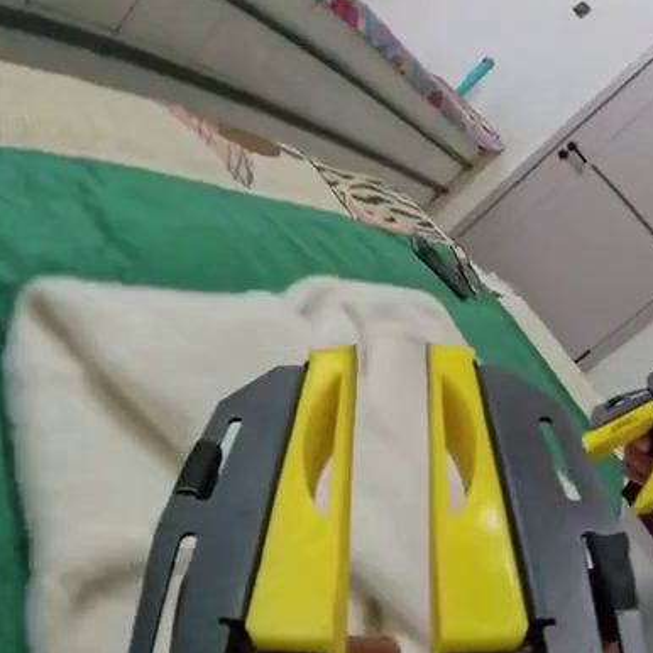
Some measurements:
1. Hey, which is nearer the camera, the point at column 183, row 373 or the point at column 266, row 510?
The point at column 266, row 510.
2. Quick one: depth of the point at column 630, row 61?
Approx. 195.4 cm.
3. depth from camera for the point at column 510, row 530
Approx. 7.2 cm.
